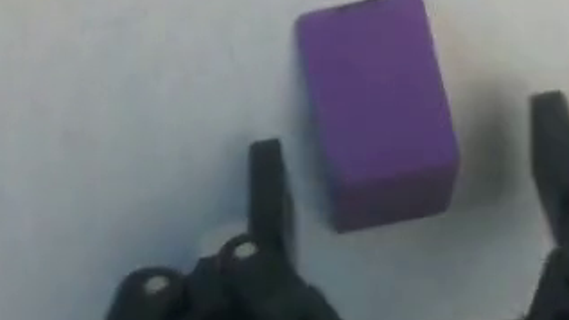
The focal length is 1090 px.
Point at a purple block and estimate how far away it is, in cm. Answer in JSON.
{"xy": [377, 92], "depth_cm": 23.9}
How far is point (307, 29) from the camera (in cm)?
24.2
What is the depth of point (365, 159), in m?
0.24
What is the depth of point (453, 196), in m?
0.28
